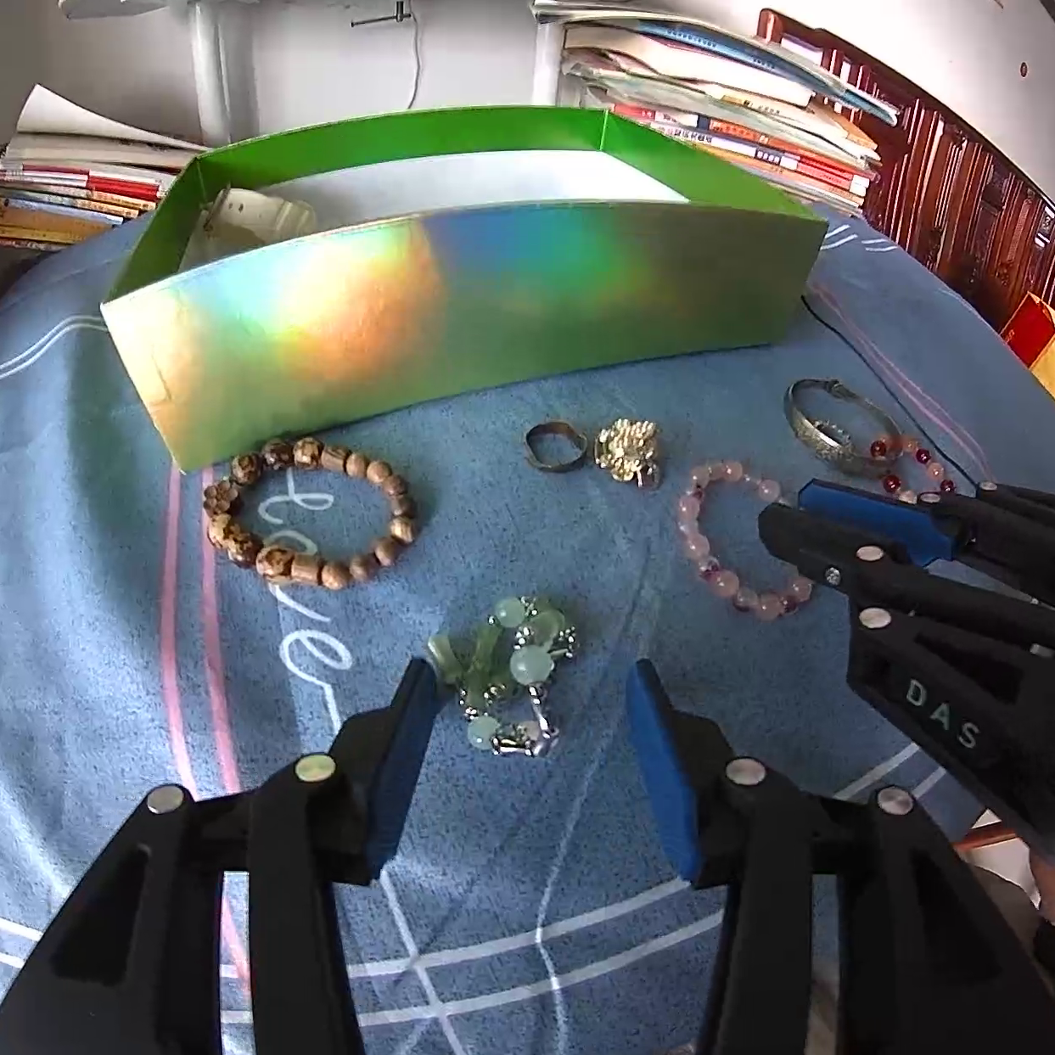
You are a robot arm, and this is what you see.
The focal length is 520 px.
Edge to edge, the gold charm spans 0.02 meters.
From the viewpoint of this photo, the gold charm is 0.16 meters away.
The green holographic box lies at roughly 0.14 meters from the camera.
